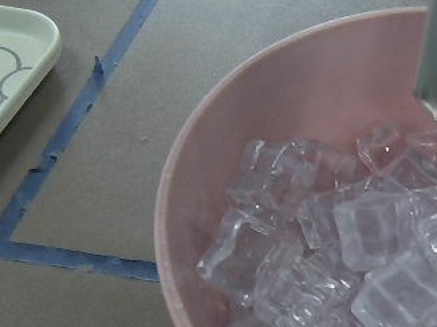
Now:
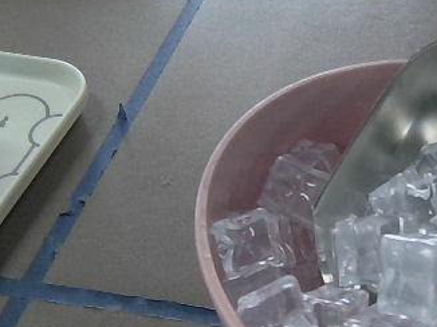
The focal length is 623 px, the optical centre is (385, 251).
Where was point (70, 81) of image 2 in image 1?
[42, 32]
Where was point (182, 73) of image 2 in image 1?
[164, 27]
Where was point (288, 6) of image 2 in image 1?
out of view
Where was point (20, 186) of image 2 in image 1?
out of view
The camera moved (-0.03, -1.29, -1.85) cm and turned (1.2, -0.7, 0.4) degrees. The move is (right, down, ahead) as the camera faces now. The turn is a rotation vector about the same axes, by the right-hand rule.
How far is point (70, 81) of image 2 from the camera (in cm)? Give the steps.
Match in image 1: (42, 32)
Lens distortion: small
With the camera's turn undone = (42, 32) rotated by (-1.2, 0.7, -0.4) degrees = (53, 50)
Parallax in y = 50 - 81 = -31 px
Pixels from centre = 50 - 251 = -201 px
Depth = (focal length · move down - pixels from centre · move ahead) / parallax = (623 · (-1.29) - (-201) · (-1.85)) / (-31) = (-803.67 - 371.85) / (-31) = -1175.52 / (-31) = 37.9 cm
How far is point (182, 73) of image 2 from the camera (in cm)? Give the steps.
Match in image 1: (164, 27)
Lens distortion: small
With the camera's turn undone = (164, 27) rotated by (-1.2, 0.7, -0.4) degrees = (173, 44)
Parallax in y = 44 - 73 = -29 px
Pixels from centre = 44 - 251 = -207 px
Depth = (focal length · move down - pixels from centre · move ahead) / parallax = (623 · (-1.29) - (-207) · (-1.85)) / (-29) = (-803.67 - 382.95) / (-29) = -1186.62 / (-29) = 40.9 cm
